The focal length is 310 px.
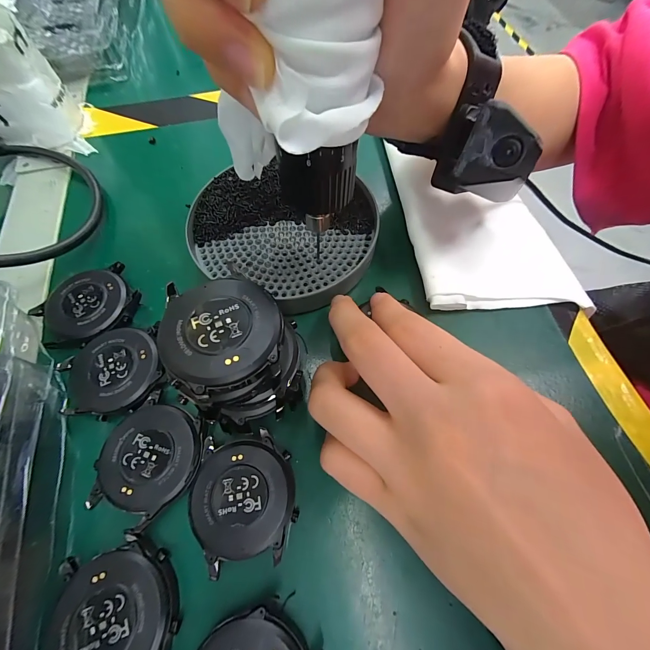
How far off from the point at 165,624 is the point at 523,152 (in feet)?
0.751

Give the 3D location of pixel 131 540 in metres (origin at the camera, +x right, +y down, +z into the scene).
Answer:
(-0.079, 0.088, 0.127)

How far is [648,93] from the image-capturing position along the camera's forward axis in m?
0.185

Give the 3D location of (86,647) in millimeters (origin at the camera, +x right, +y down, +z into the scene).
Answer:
(-85, 115, 110)

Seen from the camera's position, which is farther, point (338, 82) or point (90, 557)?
point (90, 557)

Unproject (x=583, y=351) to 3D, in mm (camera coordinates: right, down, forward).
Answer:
(140, 15, 167)

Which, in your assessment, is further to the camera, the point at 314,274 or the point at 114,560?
the point at 314,274

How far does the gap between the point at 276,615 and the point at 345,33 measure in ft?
0.644

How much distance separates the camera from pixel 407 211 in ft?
0.655

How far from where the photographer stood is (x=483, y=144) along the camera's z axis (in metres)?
0.131

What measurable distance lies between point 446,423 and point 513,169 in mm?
107

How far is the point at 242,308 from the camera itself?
4.58 inches

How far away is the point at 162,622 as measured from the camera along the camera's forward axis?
116 millimetres

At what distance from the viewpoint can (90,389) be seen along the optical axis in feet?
0.500

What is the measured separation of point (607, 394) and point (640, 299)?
24.4 cm

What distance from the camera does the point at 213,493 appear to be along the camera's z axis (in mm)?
132

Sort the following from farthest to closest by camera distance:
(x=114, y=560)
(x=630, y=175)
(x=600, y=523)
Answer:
1. (x=630, y=175)
2. (x=114, y=560)
3. (x=600, y=523)

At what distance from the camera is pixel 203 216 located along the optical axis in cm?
19.4

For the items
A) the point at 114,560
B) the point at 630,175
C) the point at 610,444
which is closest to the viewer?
the point at 114,560

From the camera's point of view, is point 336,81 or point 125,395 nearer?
point 336,81

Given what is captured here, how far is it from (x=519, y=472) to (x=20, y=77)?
0.357m

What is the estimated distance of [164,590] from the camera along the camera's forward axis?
0.397ft

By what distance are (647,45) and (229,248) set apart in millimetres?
279
